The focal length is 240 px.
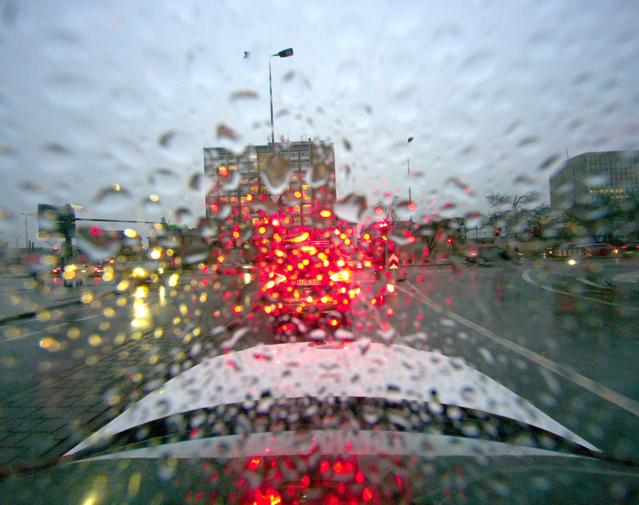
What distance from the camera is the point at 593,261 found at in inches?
850

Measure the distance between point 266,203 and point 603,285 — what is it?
47.3 ft

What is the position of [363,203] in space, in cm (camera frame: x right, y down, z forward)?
(261, -308, 1567)

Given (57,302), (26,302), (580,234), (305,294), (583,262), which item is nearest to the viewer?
(305,294)

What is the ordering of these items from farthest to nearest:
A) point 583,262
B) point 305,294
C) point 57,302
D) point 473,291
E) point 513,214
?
1. point 513,214
2. point 583,262
3. point 57,302
4. point 473,291
5. point 305,294

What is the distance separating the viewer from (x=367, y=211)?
15.7 metres

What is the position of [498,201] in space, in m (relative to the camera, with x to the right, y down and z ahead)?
(33.03, -9.24, 45.18)

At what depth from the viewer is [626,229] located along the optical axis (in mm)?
43589

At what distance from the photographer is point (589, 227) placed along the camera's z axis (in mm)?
54790

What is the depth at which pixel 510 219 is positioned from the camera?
44644 millimetres

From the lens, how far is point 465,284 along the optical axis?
10017 millimetres

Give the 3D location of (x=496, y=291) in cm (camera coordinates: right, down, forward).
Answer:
(627, 144, 868)

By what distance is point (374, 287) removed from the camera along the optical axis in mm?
12451

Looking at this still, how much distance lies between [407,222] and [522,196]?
48714mm

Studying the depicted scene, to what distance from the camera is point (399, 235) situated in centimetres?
1540

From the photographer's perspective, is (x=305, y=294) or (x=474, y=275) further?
(x=474, y=275)

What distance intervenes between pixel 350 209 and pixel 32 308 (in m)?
14.8

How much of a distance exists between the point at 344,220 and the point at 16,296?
763 inches

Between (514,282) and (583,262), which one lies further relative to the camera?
(583,262)

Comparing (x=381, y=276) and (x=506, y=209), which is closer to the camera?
(x=381, y=276)

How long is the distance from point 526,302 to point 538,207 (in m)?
48.0

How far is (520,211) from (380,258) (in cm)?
4307

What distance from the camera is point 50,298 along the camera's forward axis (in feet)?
37.8
